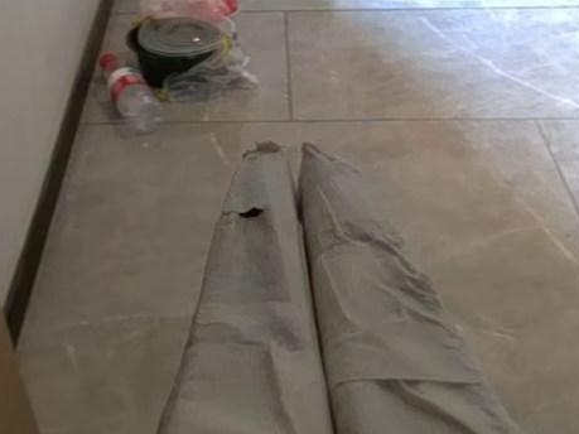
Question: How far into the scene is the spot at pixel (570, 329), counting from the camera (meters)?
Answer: 1.04

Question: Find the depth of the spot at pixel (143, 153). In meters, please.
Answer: 1.30

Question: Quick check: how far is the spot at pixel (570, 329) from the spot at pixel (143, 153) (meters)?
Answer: 0.68

